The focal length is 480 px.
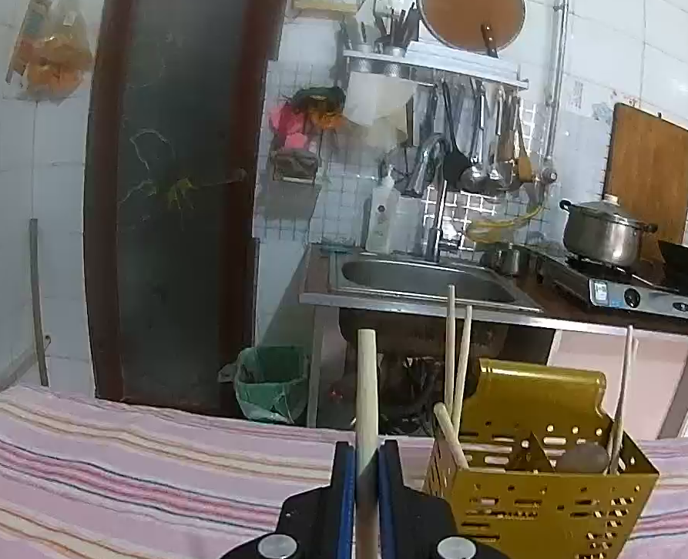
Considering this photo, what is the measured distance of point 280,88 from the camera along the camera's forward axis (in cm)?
144.9

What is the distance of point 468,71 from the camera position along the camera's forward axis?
4.562ft

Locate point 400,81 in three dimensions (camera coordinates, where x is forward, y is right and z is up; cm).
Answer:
(135.5, 16.3, 60.7)

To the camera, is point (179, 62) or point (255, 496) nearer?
point (255, 496)

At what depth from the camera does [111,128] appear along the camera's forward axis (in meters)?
1.472

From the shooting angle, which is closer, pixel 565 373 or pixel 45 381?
pixel 565 373

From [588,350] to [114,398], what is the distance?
1702mm

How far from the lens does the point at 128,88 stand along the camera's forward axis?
144.6 centimetres

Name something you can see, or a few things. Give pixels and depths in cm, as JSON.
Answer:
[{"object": "yellow perforated utensil holder", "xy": [535, 512], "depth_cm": 25.6}]

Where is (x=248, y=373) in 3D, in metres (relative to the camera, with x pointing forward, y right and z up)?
(1.446, -0.300, -0.289)

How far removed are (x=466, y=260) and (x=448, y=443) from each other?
4.321 ft

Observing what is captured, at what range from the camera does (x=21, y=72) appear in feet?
4.104

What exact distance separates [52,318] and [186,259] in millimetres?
624

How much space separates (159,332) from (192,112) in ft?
2.615

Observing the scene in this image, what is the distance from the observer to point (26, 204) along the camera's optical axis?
146.1 centimetres

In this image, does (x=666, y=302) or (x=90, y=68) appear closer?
(x=666, y=302)

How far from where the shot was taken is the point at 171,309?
1651mm

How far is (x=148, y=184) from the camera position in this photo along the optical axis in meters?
1.536
